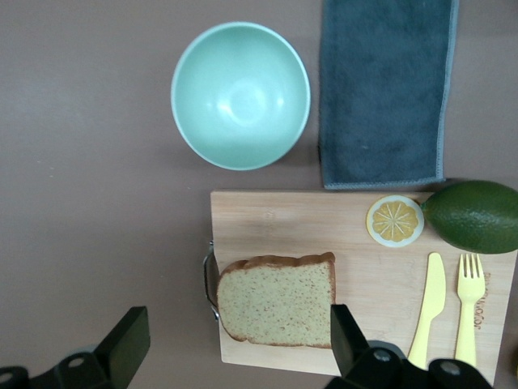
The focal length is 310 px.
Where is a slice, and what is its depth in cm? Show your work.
Pixel: (276, 299)
Opposite edges: (218, 299), (334, 299)
Span in the image = 334 - 218 = 116 px
True span: about 13.8 cm
Depth = focal length * true span / span in the image = 310 * 13.8 / 116 = 36.9 cm
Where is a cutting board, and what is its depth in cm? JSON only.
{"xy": [380, 279], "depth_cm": 35.5}
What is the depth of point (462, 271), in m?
0.330
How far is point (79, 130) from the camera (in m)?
0.389
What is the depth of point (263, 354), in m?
0.411
